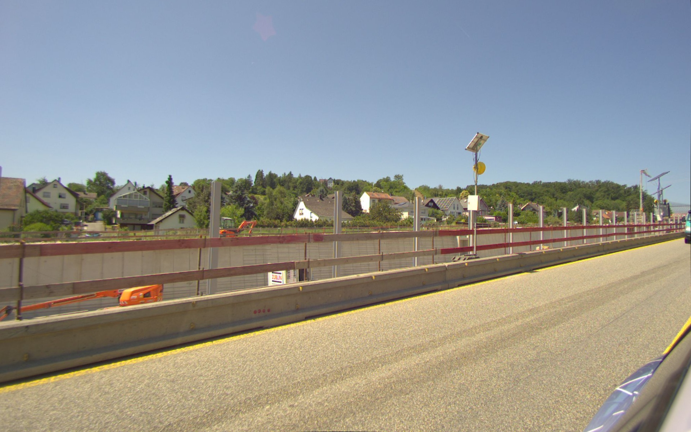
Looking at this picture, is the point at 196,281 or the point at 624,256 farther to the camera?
the point at 196,281

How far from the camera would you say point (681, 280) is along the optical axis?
853 cm

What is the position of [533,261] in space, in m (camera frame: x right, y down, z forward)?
(5.68, 1.40, 10.55)

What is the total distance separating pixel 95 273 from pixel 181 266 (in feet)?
19.9

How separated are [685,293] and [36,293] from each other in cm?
3264

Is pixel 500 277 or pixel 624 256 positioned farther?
pixel 624 256

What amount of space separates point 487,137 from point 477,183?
49.9 inches

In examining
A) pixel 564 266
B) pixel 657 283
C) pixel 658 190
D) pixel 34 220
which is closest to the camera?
pixel 657 283

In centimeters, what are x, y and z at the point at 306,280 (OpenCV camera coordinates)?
(-280, 542, 2926)

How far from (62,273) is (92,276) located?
1809 millimetres

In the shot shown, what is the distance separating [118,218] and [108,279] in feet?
199

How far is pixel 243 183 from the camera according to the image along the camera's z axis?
3093 inches

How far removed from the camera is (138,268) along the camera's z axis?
28360 millimetres

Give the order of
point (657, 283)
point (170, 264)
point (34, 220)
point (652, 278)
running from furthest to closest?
point (34, 220) > point (170, 264) > point (652, 278) > point (657, 283)

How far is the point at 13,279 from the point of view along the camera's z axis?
77.8 ft

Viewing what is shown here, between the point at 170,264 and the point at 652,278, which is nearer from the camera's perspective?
the point at 652,278

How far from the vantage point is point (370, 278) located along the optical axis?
4288 cm

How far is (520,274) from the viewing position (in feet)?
30.9

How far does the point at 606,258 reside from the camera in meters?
13.3

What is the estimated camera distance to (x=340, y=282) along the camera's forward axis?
133 ft

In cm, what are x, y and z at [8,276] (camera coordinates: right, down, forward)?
(-2194, 410, 2361)

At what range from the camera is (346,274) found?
41382mm

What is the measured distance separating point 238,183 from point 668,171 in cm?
6970
